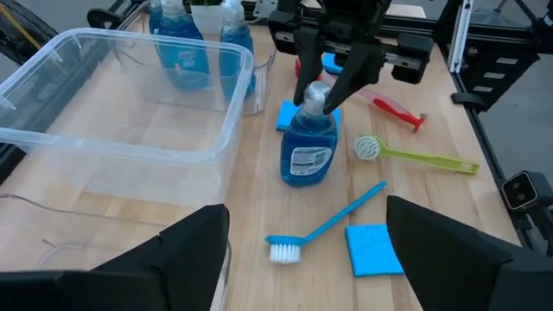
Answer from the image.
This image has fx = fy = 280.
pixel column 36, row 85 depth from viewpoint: 322 mm
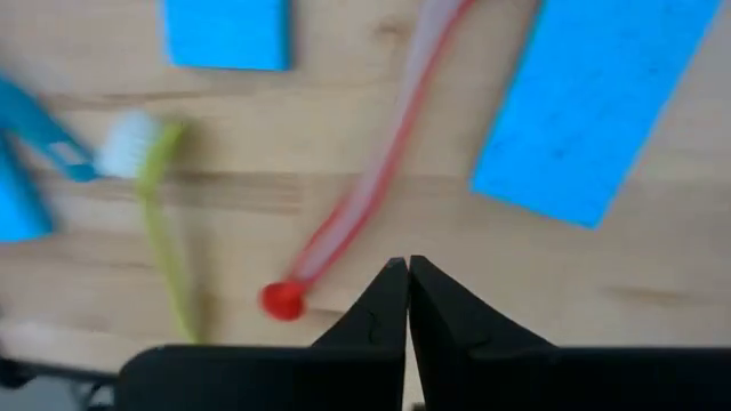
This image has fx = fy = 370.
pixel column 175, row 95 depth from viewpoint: 217 mm
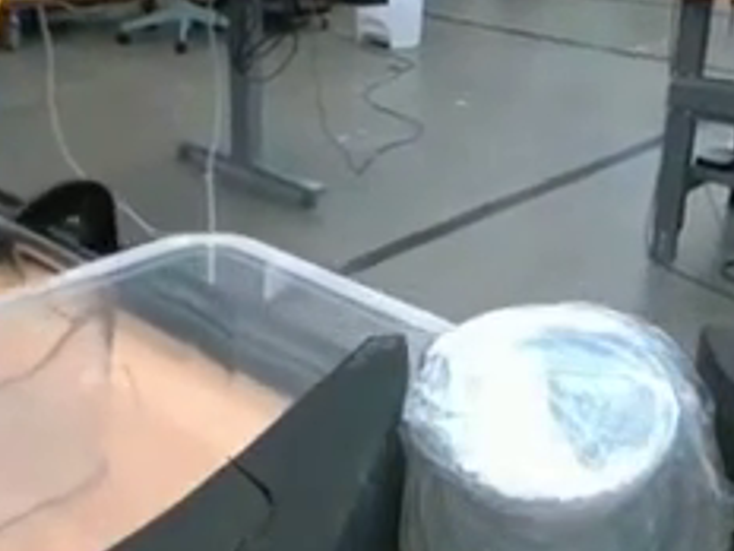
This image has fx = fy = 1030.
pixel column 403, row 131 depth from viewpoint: 3932 mm
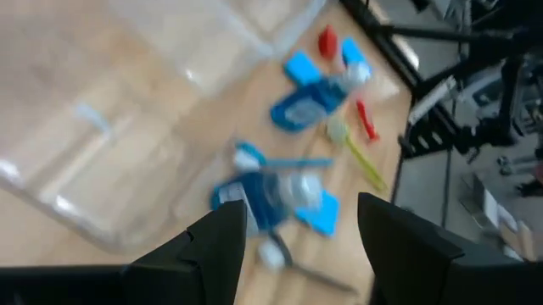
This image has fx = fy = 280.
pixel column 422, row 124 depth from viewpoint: 841 mm
